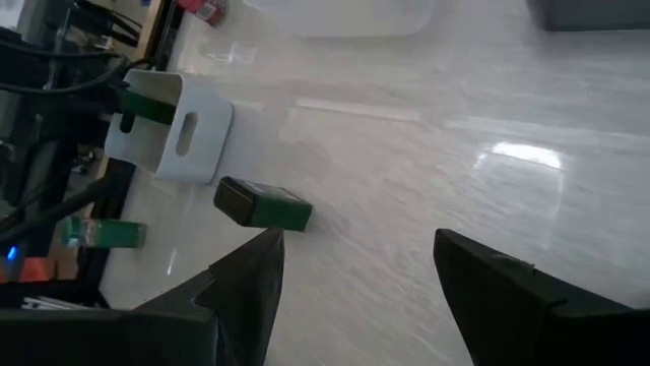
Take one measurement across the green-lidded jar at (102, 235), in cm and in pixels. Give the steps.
Actual size ≈ 4.3 cm
Edges: (102, 247), (103, 219)
Apparent size = √((103 - 102)² + (247 - 219)²) = 28 px
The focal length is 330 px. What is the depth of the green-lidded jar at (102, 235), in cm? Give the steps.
Distance from the camera = focal length · actual size / apparent size = 330 · 4.3 / 28 = 50.7 cm
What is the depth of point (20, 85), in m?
0.36
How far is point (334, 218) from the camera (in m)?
0.33
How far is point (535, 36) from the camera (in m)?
0.25
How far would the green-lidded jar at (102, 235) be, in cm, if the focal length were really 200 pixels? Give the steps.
Distance from the camera = focal length · actual size / apparent size = 200 · 4.3 / 28 = 30.7 cm
